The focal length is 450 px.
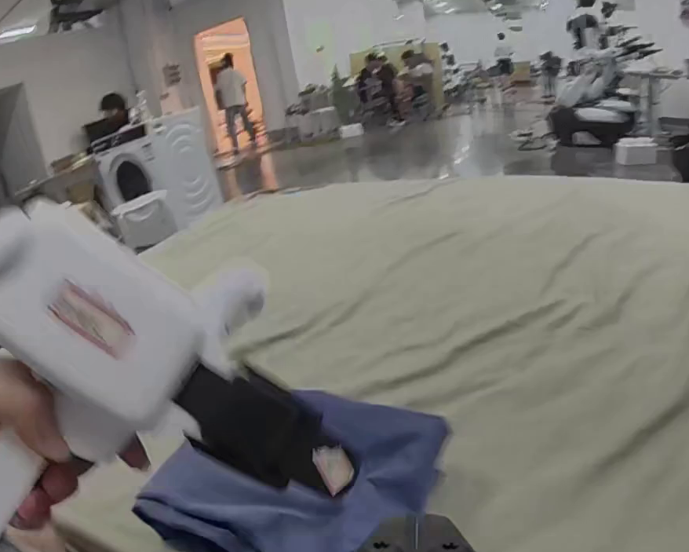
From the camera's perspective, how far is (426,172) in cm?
365.1

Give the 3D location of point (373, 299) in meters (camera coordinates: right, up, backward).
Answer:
(0.039, -0.032, -0.611)

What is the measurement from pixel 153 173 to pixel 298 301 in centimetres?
246.6

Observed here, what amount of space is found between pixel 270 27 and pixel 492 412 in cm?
784.7

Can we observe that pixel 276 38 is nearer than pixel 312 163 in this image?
No

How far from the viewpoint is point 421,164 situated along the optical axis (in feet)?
12.90

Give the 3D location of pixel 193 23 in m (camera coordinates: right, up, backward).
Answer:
(-2.867, 4.624, -7.202)

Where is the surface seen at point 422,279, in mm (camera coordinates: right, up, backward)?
(112, -5, -636)

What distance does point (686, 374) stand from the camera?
341 millimetres

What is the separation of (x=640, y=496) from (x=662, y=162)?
3591 millimetres

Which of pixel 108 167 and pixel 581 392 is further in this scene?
pixel 108 167

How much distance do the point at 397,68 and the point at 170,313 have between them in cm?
745.8

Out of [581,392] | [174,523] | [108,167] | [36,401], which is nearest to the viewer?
[36,401]

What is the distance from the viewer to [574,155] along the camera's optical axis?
3.45 metres

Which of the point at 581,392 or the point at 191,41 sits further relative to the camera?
the point at 191,41

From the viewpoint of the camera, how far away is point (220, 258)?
0.92 m

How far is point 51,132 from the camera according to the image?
606.5 centimetres

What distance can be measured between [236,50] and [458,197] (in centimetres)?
774.6

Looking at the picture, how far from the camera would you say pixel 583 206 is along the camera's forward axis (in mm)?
838

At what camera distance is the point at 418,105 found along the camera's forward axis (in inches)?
267.66

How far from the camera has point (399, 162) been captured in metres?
4.14

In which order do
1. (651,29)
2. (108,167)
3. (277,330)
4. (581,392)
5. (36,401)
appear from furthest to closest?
(651,29) → (108,167) → (277,330) → (581,392) → (36,401)

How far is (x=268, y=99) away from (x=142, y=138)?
5.20 metres
